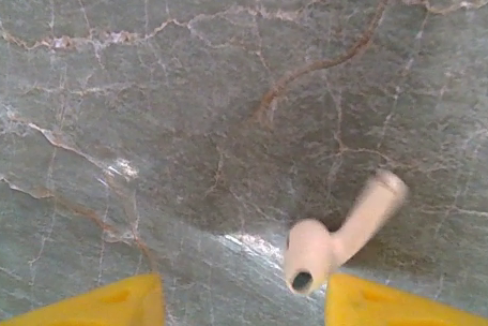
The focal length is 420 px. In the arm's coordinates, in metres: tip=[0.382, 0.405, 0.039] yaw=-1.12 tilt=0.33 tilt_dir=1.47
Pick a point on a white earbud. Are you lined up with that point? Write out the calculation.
White earbud: at (316, 251)
Where the gripper would land: (260, 258)
Offset right in the image ≈ 0.014 m
Offset up in the image ≈ 0.008 m
Image right, in the arm's axes = (cos(yaw), sin(yaw)) = (cos(-1.12), sin(-1.12)) = (0.436, -0.900)
Image up, in the arm's axes = (-sin(yaw), cos(yaw)) = (0.900, 0.436)
Move = offset right · image right + offset up · image up = 0.014 · (0.436, -0.900) + 0.008 · (0.900, 0.436) = (0.013, -0.009) m
New position = tip + move = (0.382, 0.405) + (0.013, -0.009) = (0.395, 0.396) m
Distance to move = √(0.013² + (-0.009)²) = 0.016 m
Lined up (within 0.02 m)? 0.016 < 0.02, so yes
